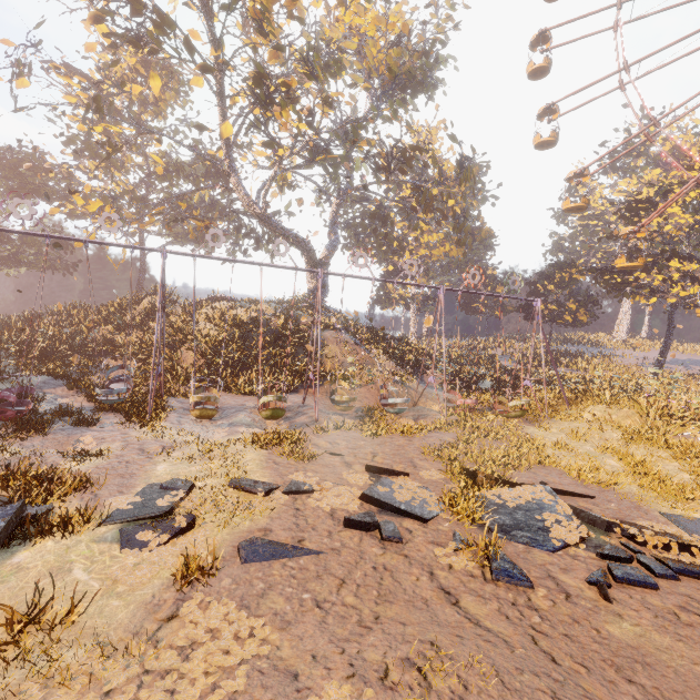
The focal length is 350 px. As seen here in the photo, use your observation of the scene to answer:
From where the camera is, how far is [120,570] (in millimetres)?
5441

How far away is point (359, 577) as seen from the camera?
19.0 feet

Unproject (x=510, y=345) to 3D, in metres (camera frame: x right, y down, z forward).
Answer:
(23.02, -0.64, 50.92)

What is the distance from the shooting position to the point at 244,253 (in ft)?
106

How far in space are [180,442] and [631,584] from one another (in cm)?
1109

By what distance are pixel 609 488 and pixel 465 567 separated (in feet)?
22.0

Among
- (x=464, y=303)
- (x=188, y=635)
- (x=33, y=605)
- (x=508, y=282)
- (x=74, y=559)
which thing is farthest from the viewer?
(x=464, y=303)

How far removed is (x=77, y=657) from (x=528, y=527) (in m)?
7.74

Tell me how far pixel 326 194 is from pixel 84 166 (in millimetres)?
25444

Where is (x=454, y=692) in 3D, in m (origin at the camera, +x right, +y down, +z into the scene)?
(1.09, 3.59, 3.74)

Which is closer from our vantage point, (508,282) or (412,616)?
(412,616)

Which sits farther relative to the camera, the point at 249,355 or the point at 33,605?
the point at 249,355

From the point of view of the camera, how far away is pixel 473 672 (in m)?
3.97

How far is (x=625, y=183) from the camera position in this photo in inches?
2416

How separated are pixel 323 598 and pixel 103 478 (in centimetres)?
606

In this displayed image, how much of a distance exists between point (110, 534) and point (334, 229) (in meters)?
29.2

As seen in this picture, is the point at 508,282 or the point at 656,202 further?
the point at 656,202

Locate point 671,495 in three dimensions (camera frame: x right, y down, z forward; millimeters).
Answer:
(8615, 3890, 9568)

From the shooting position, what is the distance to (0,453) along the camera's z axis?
8.65 meters

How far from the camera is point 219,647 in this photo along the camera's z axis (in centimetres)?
424

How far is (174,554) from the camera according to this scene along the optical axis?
5862mm

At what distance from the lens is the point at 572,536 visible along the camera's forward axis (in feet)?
24.0

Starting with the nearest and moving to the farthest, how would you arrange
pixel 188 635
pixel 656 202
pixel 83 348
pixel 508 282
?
pixel 188 635, pixel 508 282, pixel 83 348, pixel 656 202
